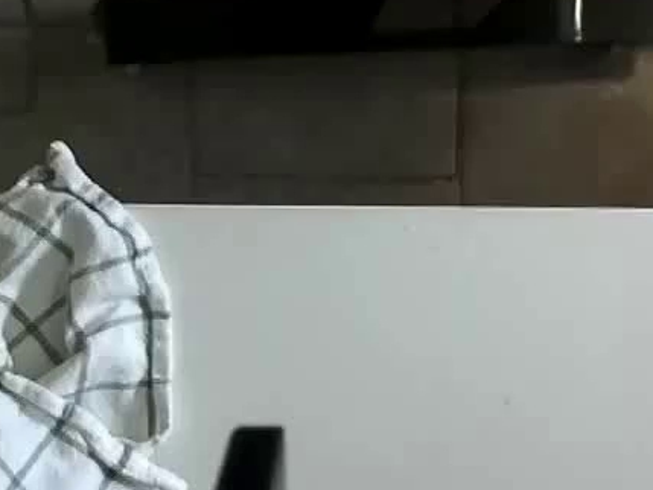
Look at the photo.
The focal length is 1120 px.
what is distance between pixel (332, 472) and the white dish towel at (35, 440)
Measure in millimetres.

That's roughly 152 millimetres.

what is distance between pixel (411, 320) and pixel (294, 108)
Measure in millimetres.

That's roughly 889 millimetres.

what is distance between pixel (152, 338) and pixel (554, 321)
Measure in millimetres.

That's roughly 206 millimetres.

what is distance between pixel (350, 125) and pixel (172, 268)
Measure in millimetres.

That's roughly 893 millimetres.

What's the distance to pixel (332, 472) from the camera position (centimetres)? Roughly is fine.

About 57 centimetres from the camera.

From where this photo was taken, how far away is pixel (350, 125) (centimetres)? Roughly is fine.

Maybe 144 centimetres.

